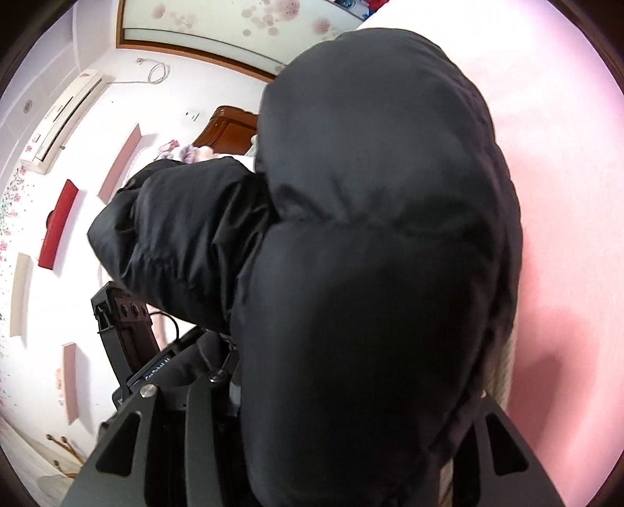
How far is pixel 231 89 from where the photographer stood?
1.35 meters

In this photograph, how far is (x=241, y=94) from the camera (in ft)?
4.54

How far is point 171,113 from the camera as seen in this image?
44.46 inches

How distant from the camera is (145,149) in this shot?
1.678 ft

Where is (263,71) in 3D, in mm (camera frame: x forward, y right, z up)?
(1390, -395, 1545)

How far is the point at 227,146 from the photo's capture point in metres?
1.23

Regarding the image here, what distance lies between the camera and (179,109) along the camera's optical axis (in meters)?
1.16

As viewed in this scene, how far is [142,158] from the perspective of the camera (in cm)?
50.0

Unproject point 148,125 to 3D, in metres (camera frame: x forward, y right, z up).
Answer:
(1.049, -1.052, 0.897)

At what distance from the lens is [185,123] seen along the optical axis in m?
1.18

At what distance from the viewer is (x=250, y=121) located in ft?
4.01

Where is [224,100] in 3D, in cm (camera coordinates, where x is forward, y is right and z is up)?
(131.9, -64.0, 119.4)
